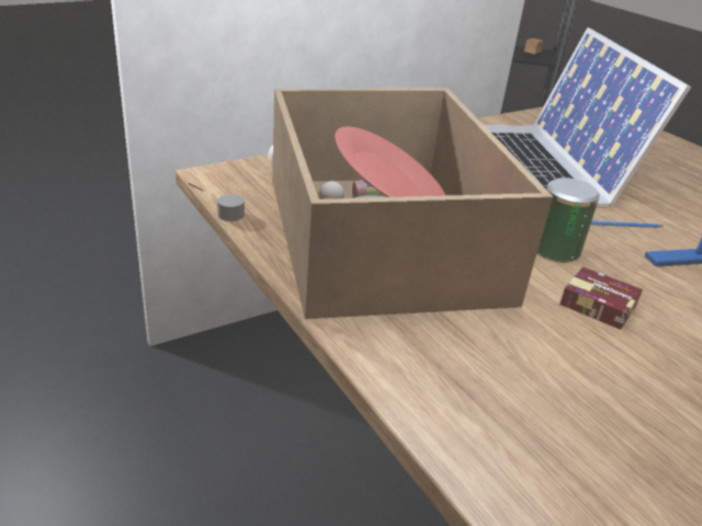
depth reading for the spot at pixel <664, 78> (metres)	1.150
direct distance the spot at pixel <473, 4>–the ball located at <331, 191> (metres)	0.907
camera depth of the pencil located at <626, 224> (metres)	1.151
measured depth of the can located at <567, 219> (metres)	0.996
